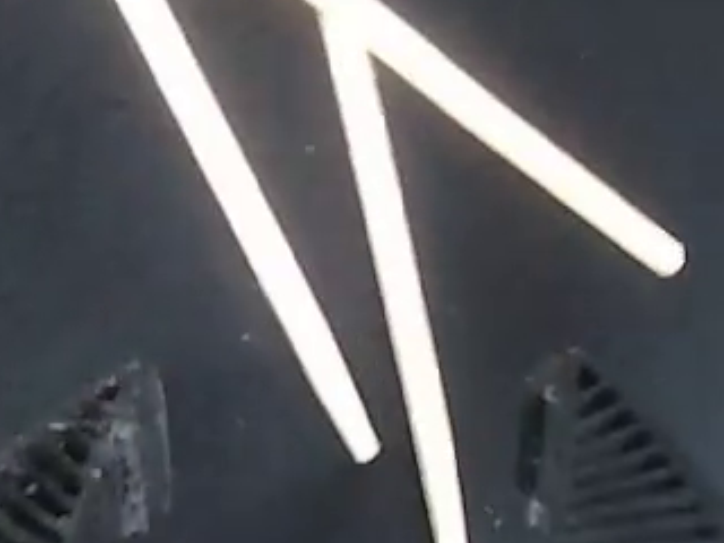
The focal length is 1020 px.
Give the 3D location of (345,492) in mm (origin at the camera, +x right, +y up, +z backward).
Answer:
(-3, -38, -180)

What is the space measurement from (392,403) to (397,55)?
0.060 meters

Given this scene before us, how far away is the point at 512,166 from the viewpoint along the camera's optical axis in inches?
6.65

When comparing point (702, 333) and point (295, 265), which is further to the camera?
point (702, 333)

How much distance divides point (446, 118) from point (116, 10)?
5.5 cm

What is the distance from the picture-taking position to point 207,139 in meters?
0.147

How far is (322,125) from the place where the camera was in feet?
0.502

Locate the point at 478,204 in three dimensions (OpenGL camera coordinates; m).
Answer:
(0.019, 0.011, -0.169)

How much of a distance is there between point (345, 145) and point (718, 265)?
0.078 meters

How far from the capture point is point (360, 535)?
0.606 feet

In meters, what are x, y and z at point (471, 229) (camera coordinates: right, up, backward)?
(0.018, 0.007, -0.170)

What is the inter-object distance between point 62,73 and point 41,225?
2.2 cm

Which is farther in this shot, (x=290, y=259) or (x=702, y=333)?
(x=702, y=333)

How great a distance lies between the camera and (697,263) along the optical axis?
19.2 centimetres

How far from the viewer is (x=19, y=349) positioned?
147mm

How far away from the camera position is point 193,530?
171mm

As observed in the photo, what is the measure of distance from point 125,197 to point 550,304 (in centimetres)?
7.8

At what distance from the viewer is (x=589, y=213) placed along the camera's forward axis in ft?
0.585

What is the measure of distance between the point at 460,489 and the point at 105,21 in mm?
105

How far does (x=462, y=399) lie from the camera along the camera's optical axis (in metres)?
0.182
